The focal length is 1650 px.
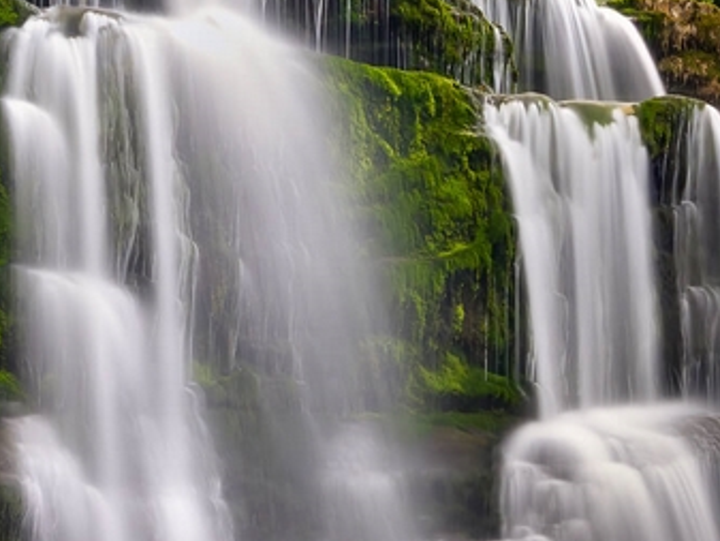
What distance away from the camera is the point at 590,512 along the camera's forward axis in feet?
45.7

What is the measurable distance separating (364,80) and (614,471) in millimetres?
4334

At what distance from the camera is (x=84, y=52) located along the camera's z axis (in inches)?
539

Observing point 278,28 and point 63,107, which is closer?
point 63,107

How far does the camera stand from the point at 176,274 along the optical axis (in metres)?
13.7

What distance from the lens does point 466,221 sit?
1565 cm

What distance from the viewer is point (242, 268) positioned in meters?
14.2

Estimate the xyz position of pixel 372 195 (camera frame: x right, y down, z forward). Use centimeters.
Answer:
(12, -69, 1526)

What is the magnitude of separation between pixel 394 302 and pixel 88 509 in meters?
3.96

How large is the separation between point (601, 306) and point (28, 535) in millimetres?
6657

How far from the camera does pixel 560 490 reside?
1394cm

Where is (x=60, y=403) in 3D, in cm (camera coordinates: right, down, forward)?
(-218, 97, 1241)

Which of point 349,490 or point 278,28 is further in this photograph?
point 278,28

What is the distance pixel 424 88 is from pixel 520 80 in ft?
15.6

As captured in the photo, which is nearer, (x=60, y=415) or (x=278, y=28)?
(x=60, y=415)

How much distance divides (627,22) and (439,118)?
6.46 meters

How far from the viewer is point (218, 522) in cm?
1277

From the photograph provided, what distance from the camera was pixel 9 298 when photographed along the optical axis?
12460 millimetres

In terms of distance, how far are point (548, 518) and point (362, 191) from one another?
349cm

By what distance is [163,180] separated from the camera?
13857 mm

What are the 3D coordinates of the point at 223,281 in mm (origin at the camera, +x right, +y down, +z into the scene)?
(-1136, 88, 14042)
